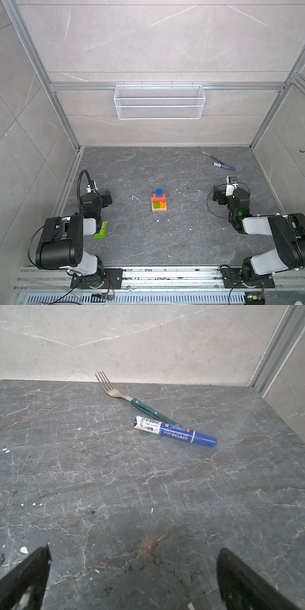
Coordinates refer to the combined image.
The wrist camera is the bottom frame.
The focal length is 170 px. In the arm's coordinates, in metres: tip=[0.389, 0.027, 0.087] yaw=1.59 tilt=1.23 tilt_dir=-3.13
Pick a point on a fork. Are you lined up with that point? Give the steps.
Fork: pixel (129, 399)
Where the gripper would land, going straight down: (128, 585)
Gap right in the picture ≈ -0.002 m
Gap up in the picture ≈ 0.284 m
Picture right, in the arm's axes = (cos(yaw), sin(yaw)) = (cos(1.59), sin(1.59)) = (-0.019, 1.000)
Picture up, in the arm's axes = (-sin(yaw), cos(yaw)) = (-1.000, -0.019)
Move = gap right * picture right + gap up * picture up = -0.002 * (-0.019, 1.000) + 0.284 * (-1.000, -0.019) = (-0.284, -0.007) m
Target = tip + move = (0.389, 0.027) + (-0.284, -0.007) = (0.105, 0.020) m
Length of the move = sqrt((-0.284)^2 + (-0.007)^2) = 0.284 m
Lined up (within 0.02 m)? 0.284 >= 0.02, so no
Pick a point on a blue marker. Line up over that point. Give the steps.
Blue marker: pixel (174, 431)
Where the gripper would land, going straight down: (128, 585)
Gap right in the picture ≈ 0.069 m
Gap up in the picture ≈ 0.182 m
Picture right, in the arm's axes = (cos(yaw), sin(yaw)) = (cos(1.59), sin(1.59)) = (-0.019, 1.000)
Picture up, in the arm's axes = (-sin(yaw), cos(yaw)) = (-1.000, -0.019)
Move = gap right * picture right + gap up * picture up = 0.069 * (-0.019, 1.000) + 0.182 * (-1.000, -0.019) = (-0.183, 0.066) m
Target = tip + move = (0.389, 0.027) + (-0.183, 0.066) = (0.206, 0.093) m
Length of the move = sqrt((-0.183)^2 + 0.066^2) = 0.195 m
Lined up to begin with (within 0.02 m)? 0.195 >= 0.02, so no
